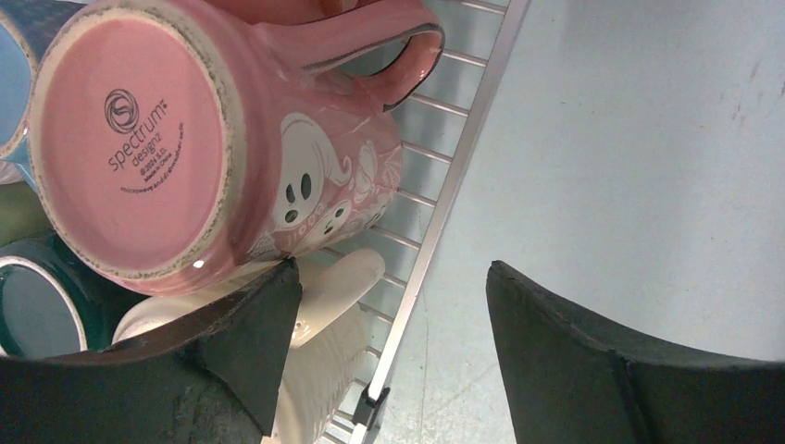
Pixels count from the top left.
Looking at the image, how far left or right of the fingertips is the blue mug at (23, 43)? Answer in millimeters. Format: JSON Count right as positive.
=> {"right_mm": -121}
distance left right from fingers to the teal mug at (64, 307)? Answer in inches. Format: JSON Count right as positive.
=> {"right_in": -5.7}
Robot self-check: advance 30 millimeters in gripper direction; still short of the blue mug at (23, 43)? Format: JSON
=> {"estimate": true}
